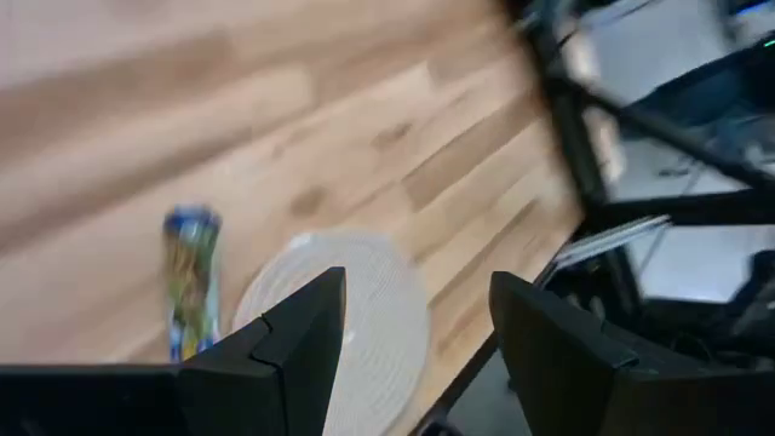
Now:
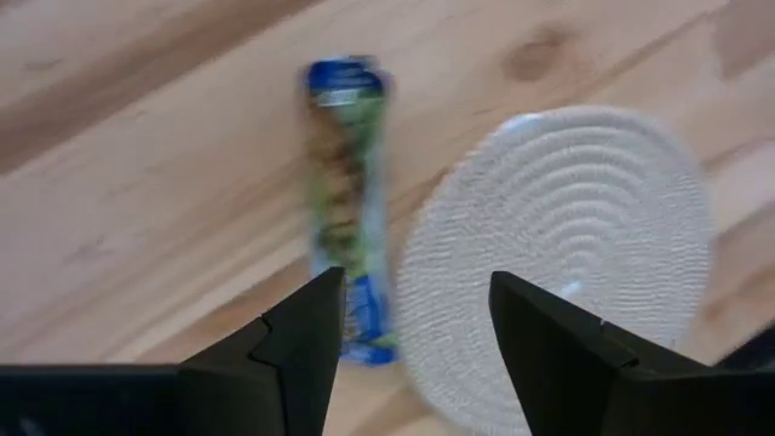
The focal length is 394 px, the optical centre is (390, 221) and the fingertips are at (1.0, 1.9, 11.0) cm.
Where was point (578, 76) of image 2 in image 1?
[331, 213]
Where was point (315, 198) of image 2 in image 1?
[172, 294]
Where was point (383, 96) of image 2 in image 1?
[216, 228]
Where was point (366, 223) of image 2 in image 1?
[207, 307]
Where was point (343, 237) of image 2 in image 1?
[192, 316]
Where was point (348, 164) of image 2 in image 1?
[195, 269]
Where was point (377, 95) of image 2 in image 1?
[213, 227]
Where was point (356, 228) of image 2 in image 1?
[201, 310]
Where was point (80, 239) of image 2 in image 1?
out of view
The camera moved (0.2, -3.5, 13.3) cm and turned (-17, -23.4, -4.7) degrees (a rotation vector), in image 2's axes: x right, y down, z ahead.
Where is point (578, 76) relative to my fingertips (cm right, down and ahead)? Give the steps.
Match in image 1: (331, 213)
Lens distortion: small
Without the rotation = (331, 213) rotated by (17, 23.4, 4.7) degrees = (503, 90)
Disparity in x = 503 - 578 = -75 px
Pixels from centre = 503 - 390 = 113 px
Depth = (focal length * move right - pixels from centre * move ahead) / disparity = (394 * 0.2 - 113 * 13.3) / (-75) = (78.8 - 1502.9) / (-75) = -1424.1 / (-75) = 19.0 cm
Right of the camera = (x - centre x) * depth / focal length = (578 - 390) * 19.0 / 394 = 9.1 cm
Down from the camera = (y - centre y) * depth / focal length = (76 - 221) * 19.0 / 394 = -7.0 cm
Offset = (right, down, depth) - fingertips = (9.1, -7.0, 19.0) - (1.0, 1.9, 11.0) = (8.1, -8.9, 8.0) cm
Between the fingers? no
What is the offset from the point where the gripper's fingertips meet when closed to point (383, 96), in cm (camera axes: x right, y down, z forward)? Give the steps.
Match in image 1: (216, 228)
Lens distortion: small
Without the rotation = (216, 228) rotated by (17, 23.4, 4.7) degrees = (389, 104)
Disparity in y = 104 - 96 = 8 px, too small to triangulate
Depth ≈ 16.7 cm
Right of the camera = (x - centre x) * depth / focal length = (383 - 390) * 16.7 / 394 = -0.3 cm
Down from the camera = (y - centre y) * depth / focal length = (96 - 221) * 16.7 / 394 = -5.3 cm
Offset = (right, down, depth) - fingertips = (-0.3, -5.3, 16.7) - (1.0, 1.9, 11.0) = (-1.3, -7.2, 5.7) cm
Between the fingers? no
